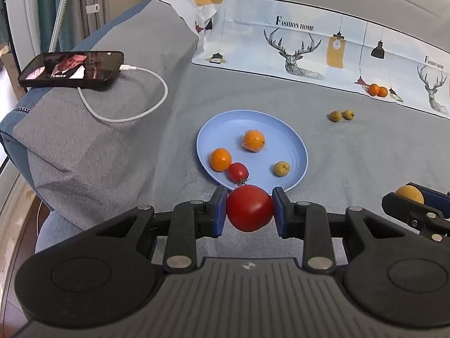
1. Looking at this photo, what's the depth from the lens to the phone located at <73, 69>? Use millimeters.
239 millimeters
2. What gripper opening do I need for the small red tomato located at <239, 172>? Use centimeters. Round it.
3 centimeters
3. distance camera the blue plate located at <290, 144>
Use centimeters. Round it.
45 centimeters
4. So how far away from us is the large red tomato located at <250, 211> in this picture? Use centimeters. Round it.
13 centimeters
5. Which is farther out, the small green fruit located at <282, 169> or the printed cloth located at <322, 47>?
the printed cloth
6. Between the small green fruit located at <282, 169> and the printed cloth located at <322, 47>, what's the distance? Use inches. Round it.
20 inches
